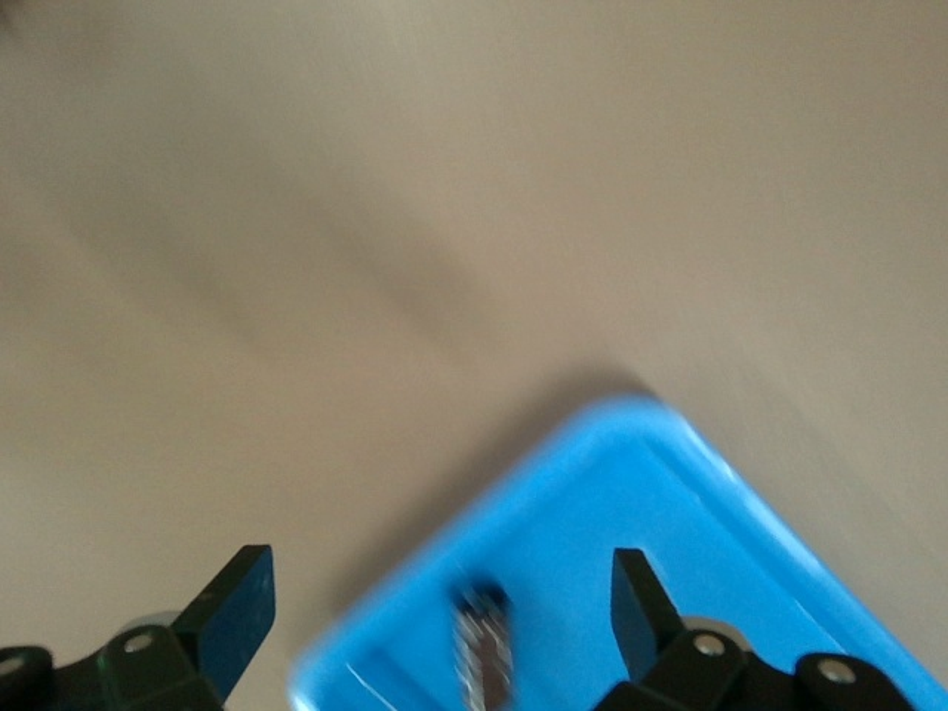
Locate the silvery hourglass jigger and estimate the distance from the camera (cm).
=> Not in this picture
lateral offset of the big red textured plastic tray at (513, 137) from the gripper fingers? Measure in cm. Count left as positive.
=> Not found
How far are the pincers' tips from the tray at (652, 505)? Measure in cm.
=> 16.3
